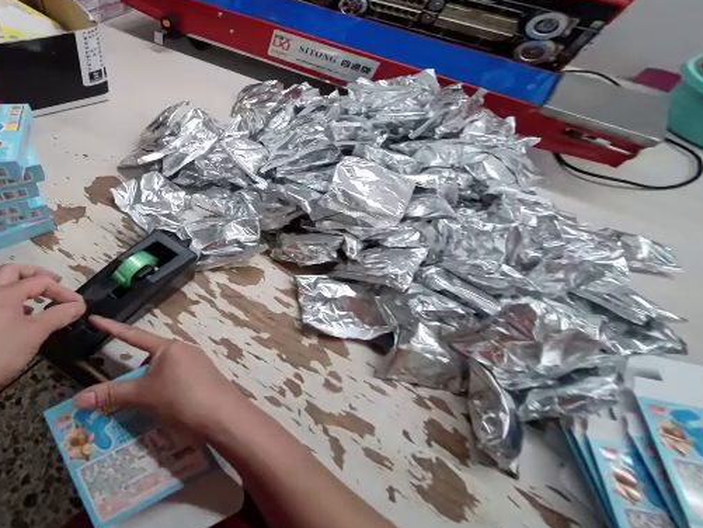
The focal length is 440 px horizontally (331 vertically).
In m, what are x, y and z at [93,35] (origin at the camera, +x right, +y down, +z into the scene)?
(-0.332, -0.404, 0.452)

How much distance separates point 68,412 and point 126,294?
125 millimetres

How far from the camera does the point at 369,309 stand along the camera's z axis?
0.516 meters

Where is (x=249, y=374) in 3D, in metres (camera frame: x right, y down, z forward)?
(-0.098, 0.135, 0.443)

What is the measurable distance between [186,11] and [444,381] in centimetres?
83.3

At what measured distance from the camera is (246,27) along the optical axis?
0.642 meters

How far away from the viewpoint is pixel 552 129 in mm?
675

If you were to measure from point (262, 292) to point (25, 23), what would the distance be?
62.4 cm

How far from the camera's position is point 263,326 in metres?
0.475

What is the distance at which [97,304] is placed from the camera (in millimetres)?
381

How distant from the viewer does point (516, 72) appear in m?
0.768

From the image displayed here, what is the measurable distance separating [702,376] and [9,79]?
1124 mm

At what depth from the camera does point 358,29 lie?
0.755m

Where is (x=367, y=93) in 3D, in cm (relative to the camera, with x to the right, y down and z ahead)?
(2.8, -29.9, 57.5)

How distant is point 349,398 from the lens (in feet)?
1.539

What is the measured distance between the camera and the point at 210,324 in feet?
1.491
